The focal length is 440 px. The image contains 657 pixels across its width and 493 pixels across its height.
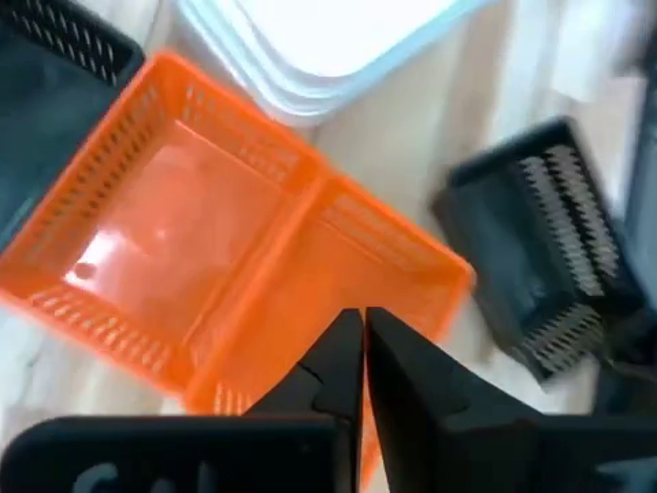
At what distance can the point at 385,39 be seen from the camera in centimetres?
19.4

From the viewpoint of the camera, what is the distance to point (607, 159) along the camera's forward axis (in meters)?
0.390

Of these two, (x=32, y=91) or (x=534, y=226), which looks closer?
(x=32, y=91)

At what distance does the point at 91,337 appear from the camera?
0.731 feet

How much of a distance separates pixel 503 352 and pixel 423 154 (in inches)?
6.46

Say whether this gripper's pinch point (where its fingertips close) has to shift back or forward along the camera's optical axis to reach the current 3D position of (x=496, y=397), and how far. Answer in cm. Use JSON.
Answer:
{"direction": "back", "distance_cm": 4.7}

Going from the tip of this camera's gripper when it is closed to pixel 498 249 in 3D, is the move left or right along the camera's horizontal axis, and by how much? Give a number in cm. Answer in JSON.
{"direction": "right", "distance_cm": 12.5}

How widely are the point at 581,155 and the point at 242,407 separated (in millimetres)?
292

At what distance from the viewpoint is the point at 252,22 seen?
182 millimetres

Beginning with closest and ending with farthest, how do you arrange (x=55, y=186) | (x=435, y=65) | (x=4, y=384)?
(x=55, y=186)
(x=4, y=384)
(x=435, y=65)

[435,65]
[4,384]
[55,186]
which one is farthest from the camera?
[435,65]

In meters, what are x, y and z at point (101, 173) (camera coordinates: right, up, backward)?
(-0.129, 0.042, -0.250)

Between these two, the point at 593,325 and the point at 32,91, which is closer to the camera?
the point at 32,91

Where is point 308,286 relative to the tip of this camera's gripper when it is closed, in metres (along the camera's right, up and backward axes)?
(-0.022, -0.007, -0.192)

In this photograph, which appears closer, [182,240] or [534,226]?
[182,240]

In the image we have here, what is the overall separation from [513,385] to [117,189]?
316 mm

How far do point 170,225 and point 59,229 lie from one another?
0.062 meters

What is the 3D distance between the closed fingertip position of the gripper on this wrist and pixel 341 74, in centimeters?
12.2

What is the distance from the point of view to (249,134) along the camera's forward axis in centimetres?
26.2

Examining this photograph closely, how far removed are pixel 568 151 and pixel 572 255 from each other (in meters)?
0.085

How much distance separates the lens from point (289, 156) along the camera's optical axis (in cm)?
26.4

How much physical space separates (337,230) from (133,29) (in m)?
0.187

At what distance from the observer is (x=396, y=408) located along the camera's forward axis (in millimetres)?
76

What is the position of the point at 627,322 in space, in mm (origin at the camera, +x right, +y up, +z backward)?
(235, -60, -348)

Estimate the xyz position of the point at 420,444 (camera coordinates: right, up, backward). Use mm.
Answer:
(13, -28, -63)

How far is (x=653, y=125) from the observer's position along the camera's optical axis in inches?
16.19

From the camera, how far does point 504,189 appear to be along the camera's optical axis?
35.6cm
